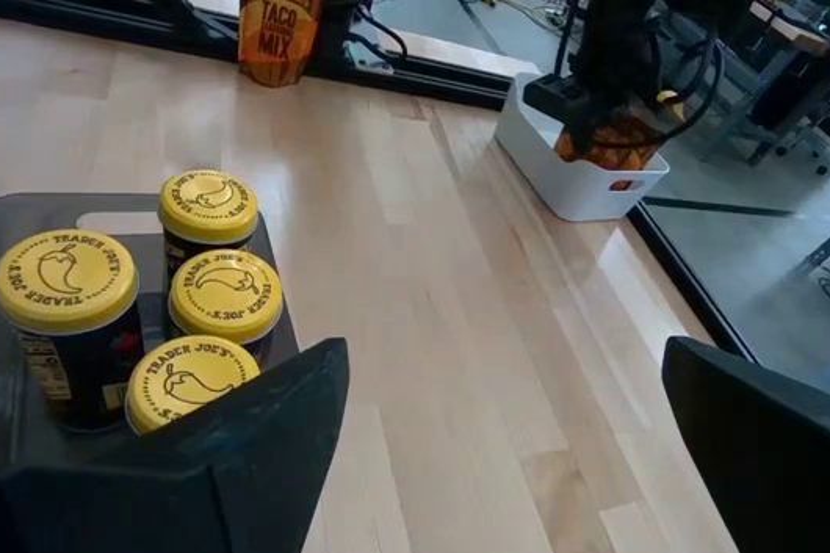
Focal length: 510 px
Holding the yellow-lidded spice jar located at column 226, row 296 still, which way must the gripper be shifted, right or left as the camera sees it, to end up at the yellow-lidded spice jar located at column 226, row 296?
left
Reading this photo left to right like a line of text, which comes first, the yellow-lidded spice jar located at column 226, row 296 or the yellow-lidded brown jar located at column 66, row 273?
the yellow-lidded brown jar
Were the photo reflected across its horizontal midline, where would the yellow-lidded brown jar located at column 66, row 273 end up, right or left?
left
